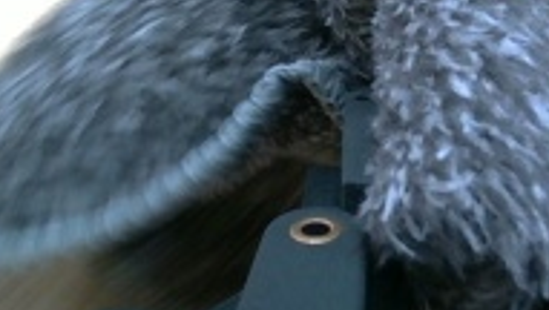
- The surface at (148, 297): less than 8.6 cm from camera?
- nope
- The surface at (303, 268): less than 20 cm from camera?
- yep
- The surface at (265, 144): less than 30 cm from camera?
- yep
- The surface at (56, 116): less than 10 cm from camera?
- nope
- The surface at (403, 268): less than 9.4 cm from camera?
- yep
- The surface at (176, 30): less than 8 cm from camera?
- nope
